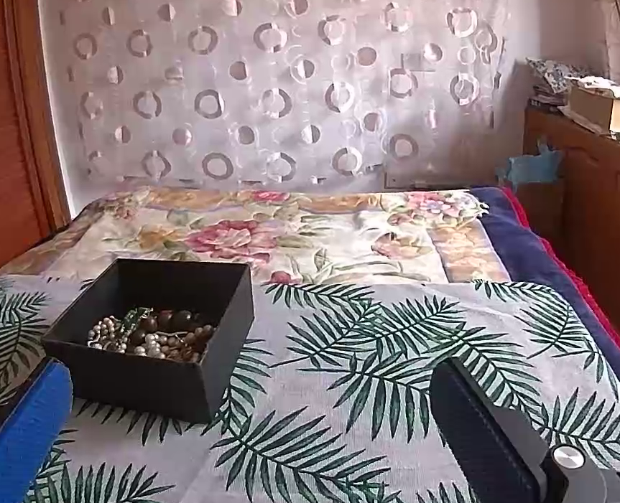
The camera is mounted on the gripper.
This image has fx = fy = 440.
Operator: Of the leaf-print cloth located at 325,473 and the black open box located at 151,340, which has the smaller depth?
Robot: The leaf-print cloth is nearer the lens.
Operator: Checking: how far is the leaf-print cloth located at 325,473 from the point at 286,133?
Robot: Looks like 200.0 cm.
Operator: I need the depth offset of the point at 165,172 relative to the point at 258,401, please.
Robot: About 189.8 cm further away.
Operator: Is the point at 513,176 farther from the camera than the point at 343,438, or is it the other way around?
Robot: The point at 513,176 is deeper.
